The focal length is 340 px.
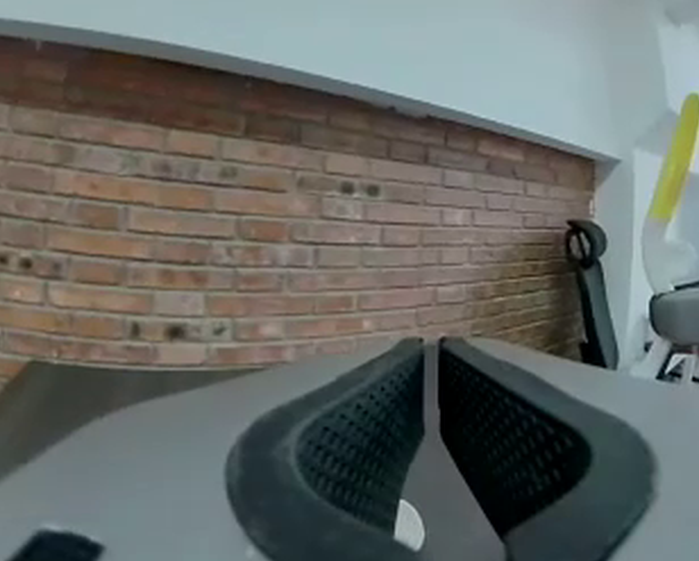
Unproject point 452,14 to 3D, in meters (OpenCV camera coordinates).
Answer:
(0.248, -0.685, 0.684)

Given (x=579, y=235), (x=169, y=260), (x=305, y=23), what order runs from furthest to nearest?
1. (x=579, y=235)
2. (x=169, y=260)
3. (x=305, y=23)

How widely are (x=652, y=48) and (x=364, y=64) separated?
125.5 cm

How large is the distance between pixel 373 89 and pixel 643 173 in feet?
3.983

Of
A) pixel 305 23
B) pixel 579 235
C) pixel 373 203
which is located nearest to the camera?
pixel 305 23

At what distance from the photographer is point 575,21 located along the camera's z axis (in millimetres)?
837

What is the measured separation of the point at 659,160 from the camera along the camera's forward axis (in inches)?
42.28

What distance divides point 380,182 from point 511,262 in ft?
1.840

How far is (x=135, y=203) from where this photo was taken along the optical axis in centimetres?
69.7

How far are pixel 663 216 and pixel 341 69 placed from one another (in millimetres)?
682

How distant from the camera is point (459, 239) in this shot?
3.268 ft

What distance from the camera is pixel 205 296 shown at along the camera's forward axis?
78.9cm

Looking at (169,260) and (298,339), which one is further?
(298,339)

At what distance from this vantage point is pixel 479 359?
0.097 m

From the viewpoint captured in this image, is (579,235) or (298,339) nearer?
(298,339)

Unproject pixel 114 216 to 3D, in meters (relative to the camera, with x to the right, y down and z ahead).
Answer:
(-0.501, -0.103, 0.690)

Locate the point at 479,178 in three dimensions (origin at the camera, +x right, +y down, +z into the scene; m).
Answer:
(0.402, -0.306, 0.980)

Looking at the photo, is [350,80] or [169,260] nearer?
[350,80]

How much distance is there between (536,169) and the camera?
1067 mm

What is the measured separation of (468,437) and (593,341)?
1.031 meters

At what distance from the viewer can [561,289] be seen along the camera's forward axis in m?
1.227

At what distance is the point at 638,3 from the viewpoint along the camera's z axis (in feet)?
2.612

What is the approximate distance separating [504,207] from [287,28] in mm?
851
